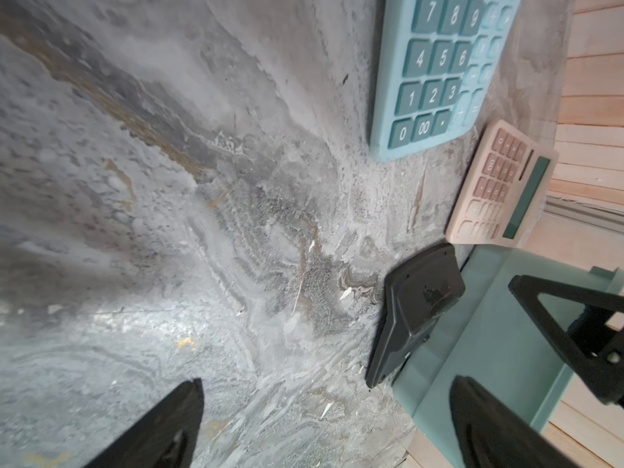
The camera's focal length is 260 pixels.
> What depth does the camera see the blue calculator near <443, 38> at in inches? Digits only.
5.3
> how much to move the arm left or right and up or down so it lines up with the blue calculator near <443, 38>
(in inches)
2.4 right; 4.5 up
